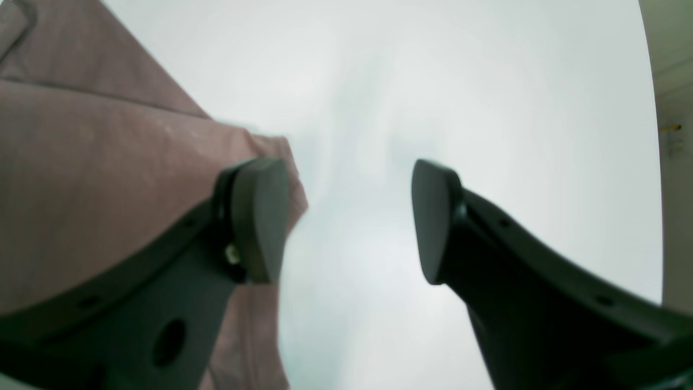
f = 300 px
Say the depth of the spot at (564, 101). approximately 33.2 centimeters
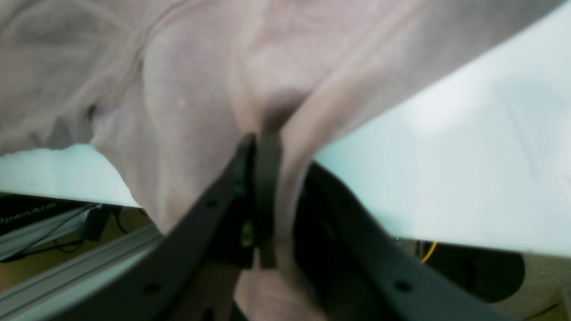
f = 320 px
Say the depth of the spot at (331, 213). approximately 8.1 centimeters
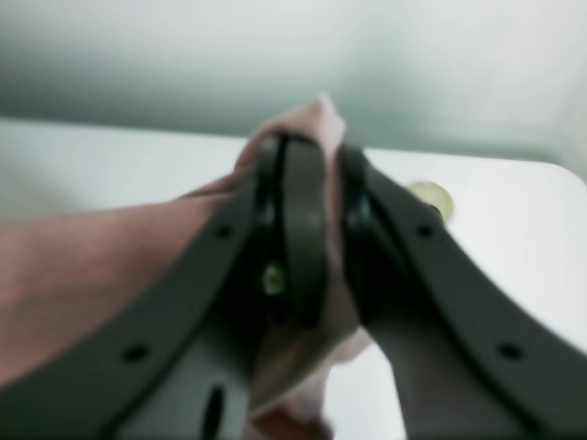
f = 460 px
Say the depth of the spot at (40, 161). approximately 54.6 centimeters
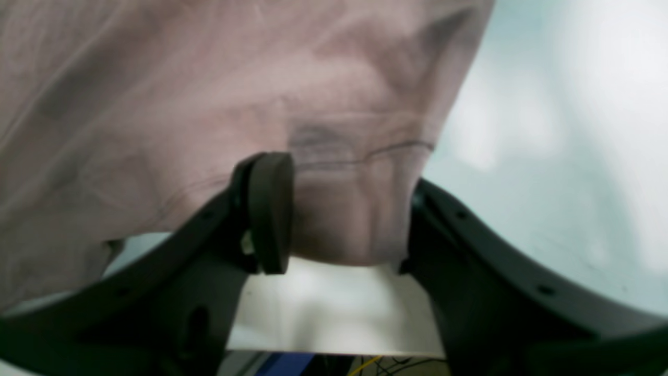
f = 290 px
Say the depth of the spot at (284, 339). approximately 17.5 centimeters
